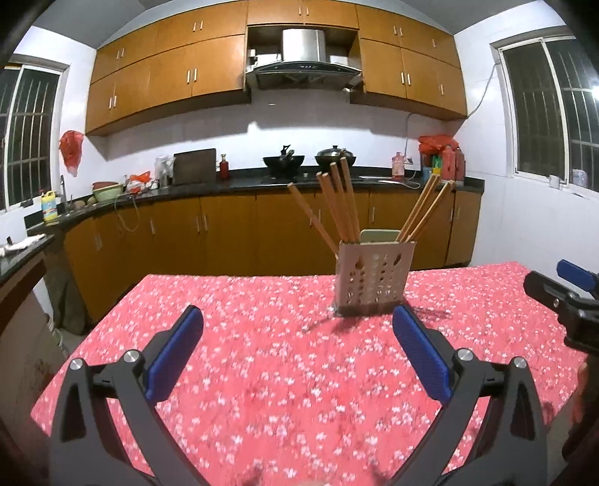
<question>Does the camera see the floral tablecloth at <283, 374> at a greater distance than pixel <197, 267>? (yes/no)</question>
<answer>no</answer>
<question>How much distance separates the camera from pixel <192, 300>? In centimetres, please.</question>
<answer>The camera is 43.8 centimetres from pixel <192, 300>.</answer>
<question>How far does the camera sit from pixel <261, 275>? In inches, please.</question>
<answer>63.3 inches or so.</answer>
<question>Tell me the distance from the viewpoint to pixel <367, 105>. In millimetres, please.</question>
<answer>It's about 1766 millimetres away.</answer>
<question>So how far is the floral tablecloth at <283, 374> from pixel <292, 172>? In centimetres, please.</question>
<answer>That's roughly 151.0 centimetres.</answer>
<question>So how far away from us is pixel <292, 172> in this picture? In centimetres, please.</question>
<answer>It's 161.3 centimetres away.</answer>
